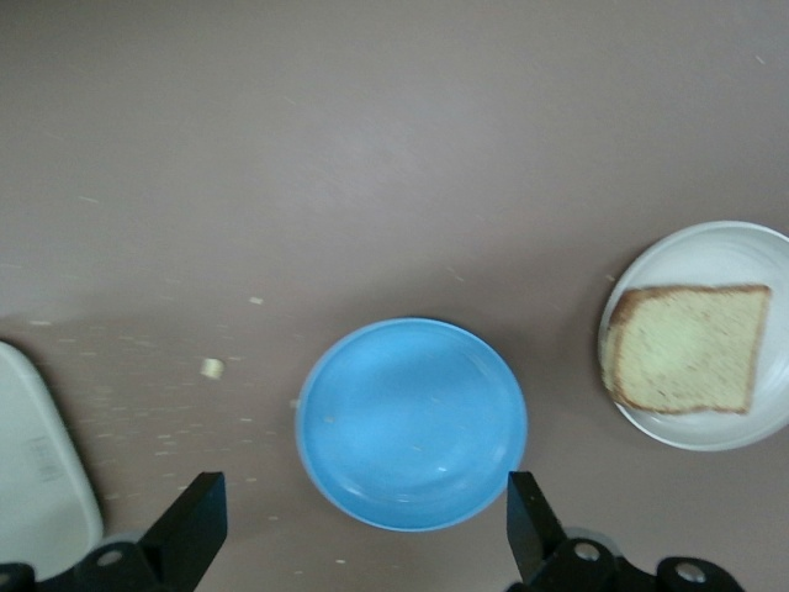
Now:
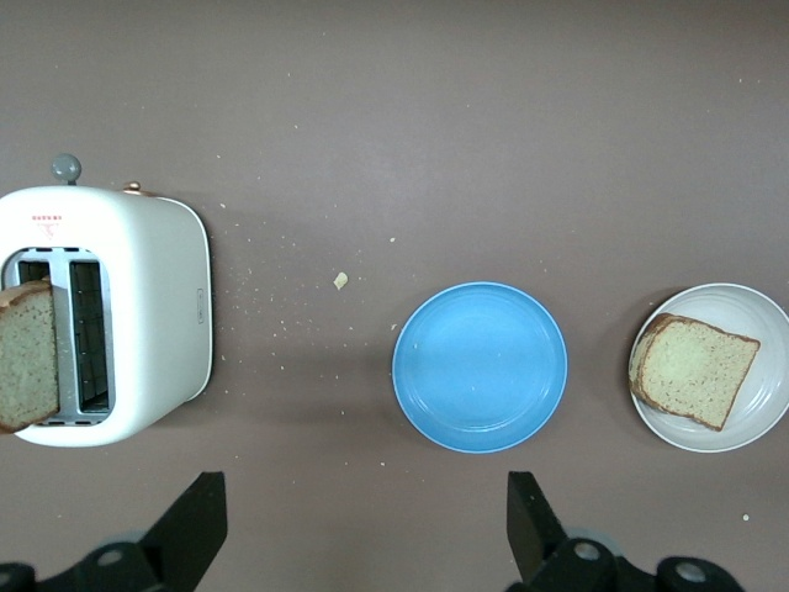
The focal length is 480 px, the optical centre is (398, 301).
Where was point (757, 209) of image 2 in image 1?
[718, 110]
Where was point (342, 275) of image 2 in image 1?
[212, 362]
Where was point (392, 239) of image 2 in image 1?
[257, 300]
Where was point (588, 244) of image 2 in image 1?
[505, 228]
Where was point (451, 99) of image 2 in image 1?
[267, 99]
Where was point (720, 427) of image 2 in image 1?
[745, 408]
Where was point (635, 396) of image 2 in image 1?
[621, 406]
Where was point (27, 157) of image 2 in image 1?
out of view
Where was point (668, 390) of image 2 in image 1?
[661, 387]
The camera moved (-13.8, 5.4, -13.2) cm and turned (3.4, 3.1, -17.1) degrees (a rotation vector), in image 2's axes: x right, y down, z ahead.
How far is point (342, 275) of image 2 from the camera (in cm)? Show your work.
Match in image 1: (212, 362)
Lens distortion: small
Corrected for the turn = (212, 362) rotated by (-3.4, -3.1, 17.1) degrees = (166, 329)
Disparity in x = 166 - 342 = -176 px
Pixels from centre = 166 - 398 = -232 px
Depth = (focal length * move right - pixels from centre * move ahead) / disparity = (480 * (-13.8) - (-232) * (-13.2)) / (-176) = (-6624 - 3062.4) / (-176) = -9686.4 / (-176) = 55.0 cm
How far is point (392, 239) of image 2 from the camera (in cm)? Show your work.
Match in image 1: (257, 300)
Lens distortion: small
Corrected for the turn = (257, 300) rotated by (-3.4, -3.1, 17.1) degrees = (231, 282)
Disparity in x = 231 - 392 = -161 px
Pixels from centre = 231 - 398 = -167 px
Depth = (focal length * move right - pixels from centre * move ahead) / disparity = (480 * (-13.8) - (-167) * (-13.2)) / (-161) = (-6624 - 2204.4) / (-161) = -8828.4 / (-161) = 54.8 cm
